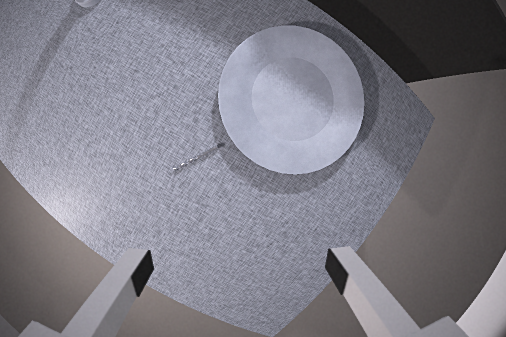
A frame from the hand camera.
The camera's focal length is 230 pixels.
Operator question: is the plate at (291, 99) on the right of the gripper?
A. No B. Yes
B. Yes
Operator question: is the spot at pixel (169, 217) on the right of the gripper?
A. Yes B. No
B. No
Operator question: is the drill bit at (198, 156) on the right of the gripper?
A. Yes B. No
B. No
Operator question: is the spot at pixel (267, 30) on the right of the gripper?
A. Yes B. No
A. Yes
Operator question: is the spot at pixel (164, 2) on the right of the gripper?
A. Yes B. No
B. No
